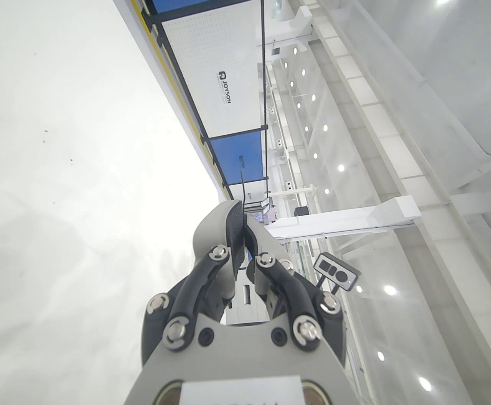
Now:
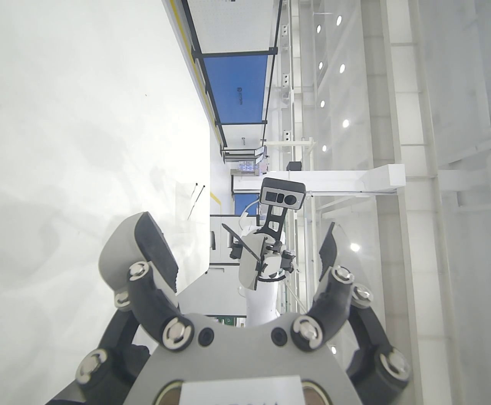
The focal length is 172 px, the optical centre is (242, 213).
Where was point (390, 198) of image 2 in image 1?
[410, 230]
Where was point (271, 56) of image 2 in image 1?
[263, 131]
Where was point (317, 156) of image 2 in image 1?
[321, 199]
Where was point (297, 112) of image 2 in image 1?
[294, 166]
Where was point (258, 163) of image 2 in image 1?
[266, 213]
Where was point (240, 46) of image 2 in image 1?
[237, 127]
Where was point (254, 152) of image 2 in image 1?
[260, 204]
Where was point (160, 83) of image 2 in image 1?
[181, 171]
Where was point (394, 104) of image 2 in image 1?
[381, 146]
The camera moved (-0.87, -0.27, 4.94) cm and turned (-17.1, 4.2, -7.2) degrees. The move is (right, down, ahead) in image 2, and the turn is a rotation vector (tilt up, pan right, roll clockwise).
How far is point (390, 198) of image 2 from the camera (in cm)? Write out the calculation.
Same point in image 1: (410, 230)
Lens distortion: small
Without the rotation = (410, 230) rotated by (17.1, -4.2, 7.2) degrees = (387, 198)
Shift in x = 387 − 390 = -3 px, too small to triangulate
Estimated depth ≈ 307.2 cm
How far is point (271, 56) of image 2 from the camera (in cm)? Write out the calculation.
Same point in image 1: (263, 131)
Lens distortion: small
Without the rotation = (263, 131) rotated by (17.1, -4.2, 7.2) degrees = (269, 60)
Shift in y = 60 − 56 = 4 px, too small to triangulate
Estimated depth ≈ 209.9 cm
